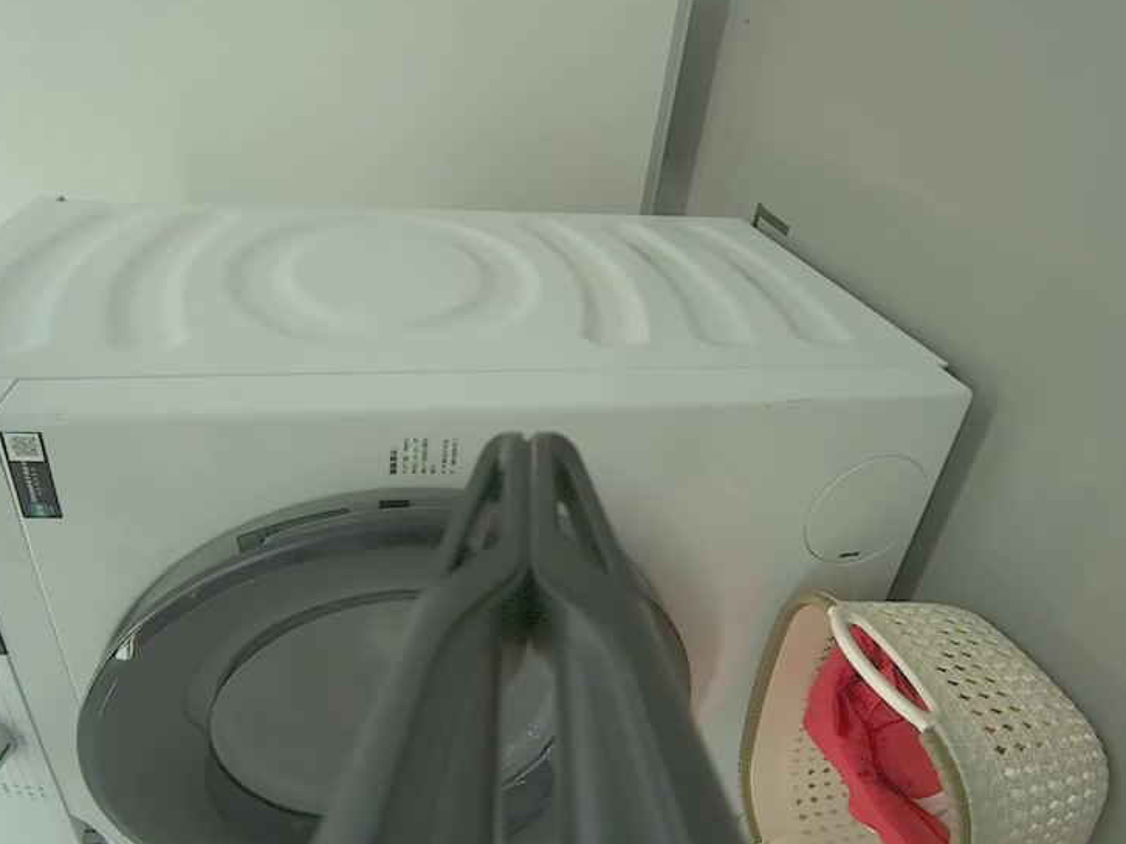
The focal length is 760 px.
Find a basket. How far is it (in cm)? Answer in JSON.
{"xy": [1029, 840], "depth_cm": 43.0}
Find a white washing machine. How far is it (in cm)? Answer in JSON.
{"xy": [140, 440], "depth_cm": 46.2}
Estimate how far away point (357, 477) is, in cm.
48.8
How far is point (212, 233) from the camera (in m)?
0.707
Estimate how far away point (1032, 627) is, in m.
0.503
